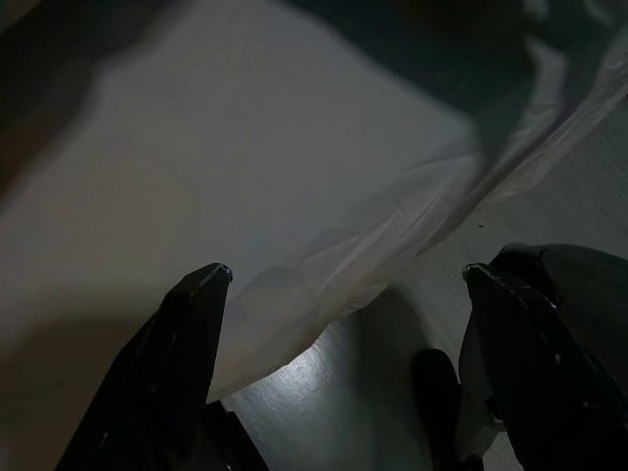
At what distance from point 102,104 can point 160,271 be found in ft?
0.188

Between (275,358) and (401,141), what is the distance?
10.4cm

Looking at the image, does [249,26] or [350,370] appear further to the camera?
[350,370]

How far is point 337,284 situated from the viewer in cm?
16.7

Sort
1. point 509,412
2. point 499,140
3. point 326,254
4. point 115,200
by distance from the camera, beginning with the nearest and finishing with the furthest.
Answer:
point 509,412
point 115,200
point 326,254
point 499,140

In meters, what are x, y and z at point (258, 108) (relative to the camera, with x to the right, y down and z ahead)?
(-0.024, -0.048, 0.149)

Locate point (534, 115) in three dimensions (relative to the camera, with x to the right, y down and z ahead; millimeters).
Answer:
(113, -65, 216)

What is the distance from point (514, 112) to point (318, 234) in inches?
5.01

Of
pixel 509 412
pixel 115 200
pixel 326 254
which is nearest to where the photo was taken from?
pixel 509 412

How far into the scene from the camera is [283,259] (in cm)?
14.8

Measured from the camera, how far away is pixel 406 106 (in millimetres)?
177

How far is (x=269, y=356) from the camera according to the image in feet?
0.516

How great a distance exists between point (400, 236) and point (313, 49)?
88mm

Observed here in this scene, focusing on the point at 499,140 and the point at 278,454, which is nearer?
the point at 499,140

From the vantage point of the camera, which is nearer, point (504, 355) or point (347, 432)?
point (504, 355)

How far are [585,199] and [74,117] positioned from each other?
98.5 cm

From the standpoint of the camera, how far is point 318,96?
161 mm

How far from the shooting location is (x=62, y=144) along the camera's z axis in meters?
0.123

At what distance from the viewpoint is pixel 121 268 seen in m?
0.121

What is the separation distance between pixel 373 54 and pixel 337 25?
0.021 meters

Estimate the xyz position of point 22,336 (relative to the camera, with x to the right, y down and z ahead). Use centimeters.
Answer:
(-8.0, 2.6, 10.6)

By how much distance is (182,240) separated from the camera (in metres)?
0.130

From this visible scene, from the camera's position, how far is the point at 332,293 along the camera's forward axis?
167 millimetres
